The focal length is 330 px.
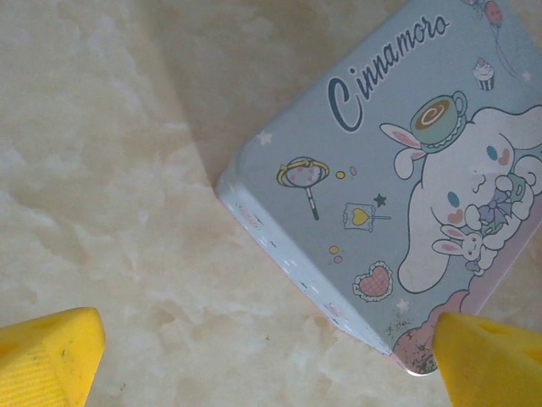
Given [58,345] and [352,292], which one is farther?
[352,292]

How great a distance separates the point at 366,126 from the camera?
5.59 inches

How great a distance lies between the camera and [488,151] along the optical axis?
0.528ft

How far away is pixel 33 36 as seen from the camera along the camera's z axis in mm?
176

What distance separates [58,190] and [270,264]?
124 mm

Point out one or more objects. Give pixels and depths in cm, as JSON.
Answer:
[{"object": "blue tin", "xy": [398, 195], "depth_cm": 14.4}]

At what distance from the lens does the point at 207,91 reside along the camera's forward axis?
201mm

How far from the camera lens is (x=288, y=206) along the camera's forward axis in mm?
129

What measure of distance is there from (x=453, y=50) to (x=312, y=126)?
8.8 centimetres

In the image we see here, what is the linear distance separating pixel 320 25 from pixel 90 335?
227mm

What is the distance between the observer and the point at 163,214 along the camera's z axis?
0.618 ft

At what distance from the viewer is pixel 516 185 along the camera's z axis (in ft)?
0.54

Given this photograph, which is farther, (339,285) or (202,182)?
(202,182)

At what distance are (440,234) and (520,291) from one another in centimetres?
17.3

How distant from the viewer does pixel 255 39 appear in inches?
8.35

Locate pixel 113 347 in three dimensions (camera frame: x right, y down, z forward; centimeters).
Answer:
(-8.1, 7.5, 17.6)

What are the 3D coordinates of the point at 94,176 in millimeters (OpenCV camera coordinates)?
(-93, -16, 180)

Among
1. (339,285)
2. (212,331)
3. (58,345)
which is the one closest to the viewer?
(58,345)
